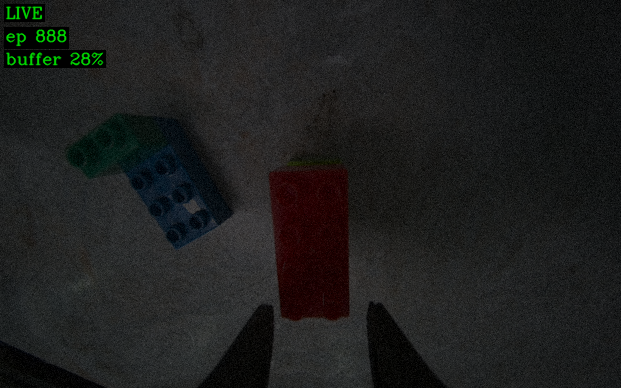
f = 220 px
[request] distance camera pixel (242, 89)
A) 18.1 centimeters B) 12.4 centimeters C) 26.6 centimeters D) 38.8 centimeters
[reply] B)
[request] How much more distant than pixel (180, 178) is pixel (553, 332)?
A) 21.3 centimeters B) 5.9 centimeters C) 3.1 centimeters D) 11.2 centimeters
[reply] C)
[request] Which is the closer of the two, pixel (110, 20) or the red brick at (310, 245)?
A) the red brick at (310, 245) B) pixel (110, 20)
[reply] A)
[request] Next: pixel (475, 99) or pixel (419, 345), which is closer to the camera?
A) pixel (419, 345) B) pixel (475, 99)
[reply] B)
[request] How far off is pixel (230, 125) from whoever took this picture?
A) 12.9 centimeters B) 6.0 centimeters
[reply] A)
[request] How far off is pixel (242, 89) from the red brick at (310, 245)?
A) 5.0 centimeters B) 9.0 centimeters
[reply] B)
